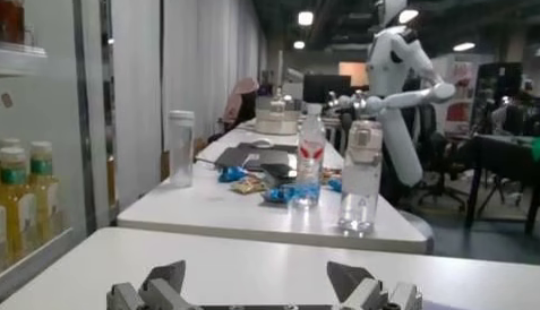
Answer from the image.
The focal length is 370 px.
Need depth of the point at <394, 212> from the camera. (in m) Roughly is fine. Maybe 0.8 metres.
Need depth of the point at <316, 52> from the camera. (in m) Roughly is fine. Maybe 6.0 metres.
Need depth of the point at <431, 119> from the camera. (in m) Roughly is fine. Maybe 3.6 metres.
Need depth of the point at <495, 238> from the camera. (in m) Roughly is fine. Maybe 2.8 metres.
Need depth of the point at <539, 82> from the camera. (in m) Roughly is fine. Maybe 5.6 metres.
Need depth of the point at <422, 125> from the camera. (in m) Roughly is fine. Maybe 3.6 metres.
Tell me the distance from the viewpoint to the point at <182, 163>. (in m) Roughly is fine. Roughly 1.0 metres.
